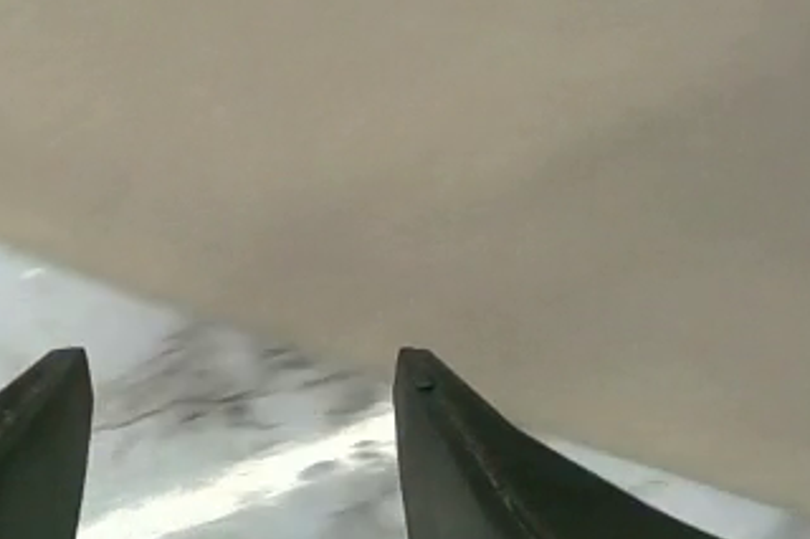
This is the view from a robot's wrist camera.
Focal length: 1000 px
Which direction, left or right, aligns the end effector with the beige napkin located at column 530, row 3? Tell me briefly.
Confirmed: right.
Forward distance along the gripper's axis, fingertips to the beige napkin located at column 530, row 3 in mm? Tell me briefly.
Approx. 128 mm.
